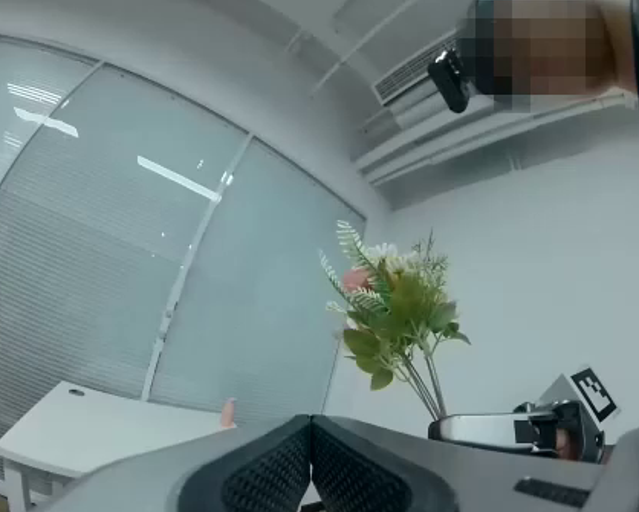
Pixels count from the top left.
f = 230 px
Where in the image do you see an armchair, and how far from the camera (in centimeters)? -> not found
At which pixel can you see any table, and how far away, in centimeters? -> (109,428), 43 cm
